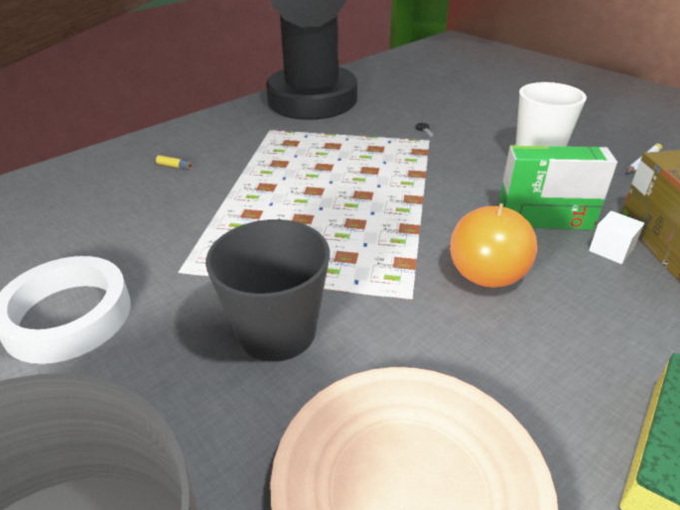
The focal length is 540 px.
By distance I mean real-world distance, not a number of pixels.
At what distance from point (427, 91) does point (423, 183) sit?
0.269 meters

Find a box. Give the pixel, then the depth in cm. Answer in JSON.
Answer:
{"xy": [557, 185], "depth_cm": 49.8}

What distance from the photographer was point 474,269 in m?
0.435

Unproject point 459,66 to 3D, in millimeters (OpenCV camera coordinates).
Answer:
(197, -311, 889)

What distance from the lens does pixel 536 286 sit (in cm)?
46.4

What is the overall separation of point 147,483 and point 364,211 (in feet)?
1.080

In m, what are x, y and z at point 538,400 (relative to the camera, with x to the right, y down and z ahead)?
(0.136, 0.100, 0.372)

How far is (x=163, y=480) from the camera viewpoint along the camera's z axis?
303 millimetres

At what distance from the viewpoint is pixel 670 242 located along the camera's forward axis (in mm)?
471

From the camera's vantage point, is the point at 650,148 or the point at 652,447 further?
the point at 650,148

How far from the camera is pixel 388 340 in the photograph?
416mm

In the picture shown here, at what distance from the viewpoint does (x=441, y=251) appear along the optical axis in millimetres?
503

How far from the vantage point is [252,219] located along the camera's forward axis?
1.795ft

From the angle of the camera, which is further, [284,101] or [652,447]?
[284,101]

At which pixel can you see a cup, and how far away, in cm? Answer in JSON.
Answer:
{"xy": [268, 270], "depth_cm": 42.7}

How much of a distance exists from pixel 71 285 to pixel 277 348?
21.0cm

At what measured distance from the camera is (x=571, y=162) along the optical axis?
48.3 centimetres

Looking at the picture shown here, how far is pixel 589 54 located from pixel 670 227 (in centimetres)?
52.2
